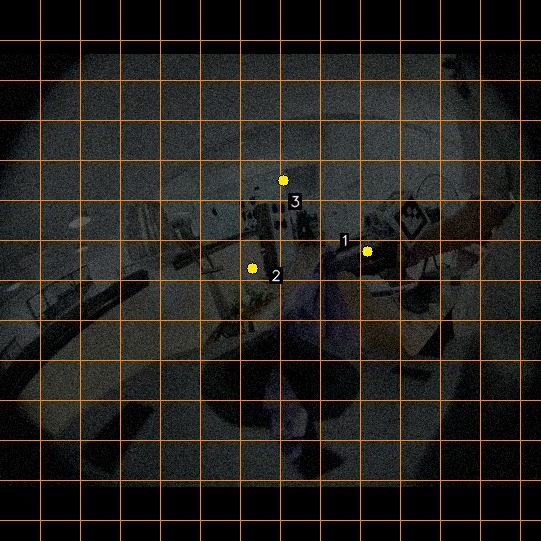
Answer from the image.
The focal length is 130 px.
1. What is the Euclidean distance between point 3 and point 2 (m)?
approx. 3.01 m
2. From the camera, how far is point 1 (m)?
approx. 0.18 m
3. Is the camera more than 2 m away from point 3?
yes
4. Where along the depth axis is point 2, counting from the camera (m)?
approx. 0.78 m
